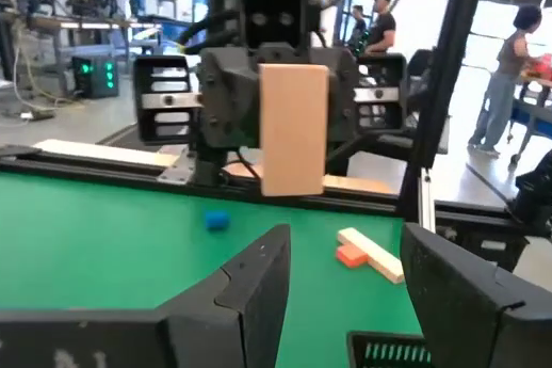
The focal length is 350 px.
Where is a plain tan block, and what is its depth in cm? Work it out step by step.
Position in the image: (291, 127)
Endpoints: (290, 195), (294, 64)
Apparent size = √((294 − 290)² + (195 − 64)²) = 131 px
True size ≈ 6.2 cm
Distance = focal length × true size / apparent size = 350 × 6.2 / 131 = 16.6 cm
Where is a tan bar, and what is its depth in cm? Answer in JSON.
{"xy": [370, 253], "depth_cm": 47.5}
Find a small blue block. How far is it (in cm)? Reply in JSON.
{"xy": [215, 220], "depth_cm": 50.3}
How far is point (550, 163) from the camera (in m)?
0.58
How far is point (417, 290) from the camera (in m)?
0.09
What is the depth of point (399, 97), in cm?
24.8
